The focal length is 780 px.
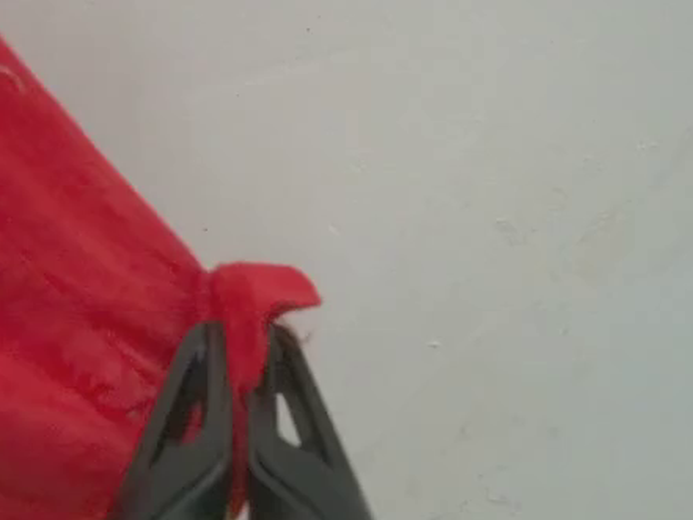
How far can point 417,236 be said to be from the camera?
1.040 feet

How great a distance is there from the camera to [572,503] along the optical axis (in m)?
0.38

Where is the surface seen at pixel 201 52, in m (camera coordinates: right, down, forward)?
(-0.053, -0.076, 0.280)

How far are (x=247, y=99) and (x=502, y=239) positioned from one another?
11.5 centimetres

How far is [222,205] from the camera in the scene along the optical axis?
0.30 m

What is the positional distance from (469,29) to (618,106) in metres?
0.06

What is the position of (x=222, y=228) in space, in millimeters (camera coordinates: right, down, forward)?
(-50, -13, 308)

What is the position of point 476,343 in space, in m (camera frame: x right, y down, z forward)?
(0.053, 0.035, 0.340)

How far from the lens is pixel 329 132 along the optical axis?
29.6 cm

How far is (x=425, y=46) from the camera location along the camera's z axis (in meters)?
0.28

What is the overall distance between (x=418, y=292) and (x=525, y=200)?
56 mm

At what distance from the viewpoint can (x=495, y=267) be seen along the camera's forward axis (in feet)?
1.07

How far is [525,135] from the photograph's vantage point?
302mm

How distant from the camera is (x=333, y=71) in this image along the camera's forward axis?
28.6 centimetres

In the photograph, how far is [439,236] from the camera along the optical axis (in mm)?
318
